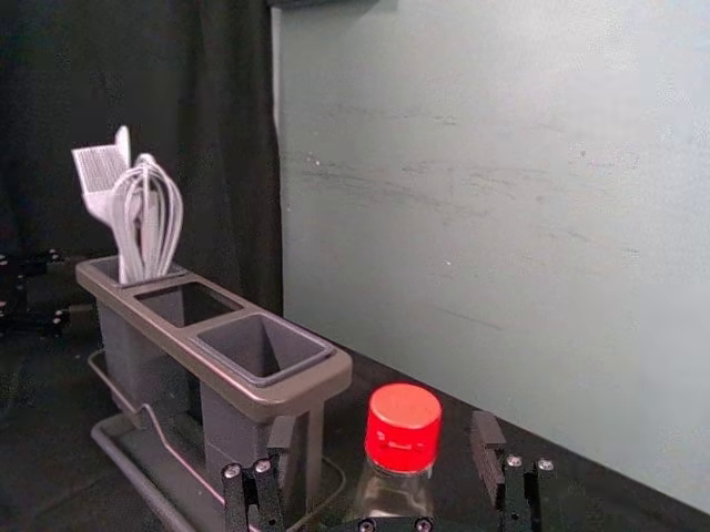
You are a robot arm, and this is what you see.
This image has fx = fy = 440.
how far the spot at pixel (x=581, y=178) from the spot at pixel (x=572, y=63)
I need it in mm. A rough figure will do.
Approximately 155 mm.

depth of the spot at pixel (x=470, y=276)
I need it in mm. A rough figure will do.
About 754 mm from the camera.

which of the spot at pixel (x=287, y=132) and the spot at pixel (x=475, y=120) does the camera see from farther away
The spot at pixel (x=287, y=132) is farther.

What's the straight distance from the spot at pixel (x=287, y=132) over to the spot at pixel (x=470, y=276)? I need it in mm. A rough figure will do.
I get 498 mm.

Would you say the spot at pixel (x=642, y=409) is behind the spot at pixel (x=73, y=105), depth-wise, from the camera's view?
Nope.

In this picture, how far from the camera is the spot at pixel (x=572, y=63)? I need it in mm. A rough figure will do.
Around 582 mm.

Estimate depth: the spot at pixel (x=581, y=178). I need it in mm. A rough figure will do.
Close to 611 mm.

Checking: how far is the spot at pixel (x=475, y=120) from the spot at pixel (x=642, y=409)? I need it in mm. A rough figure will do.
Straight line: 500 mm.

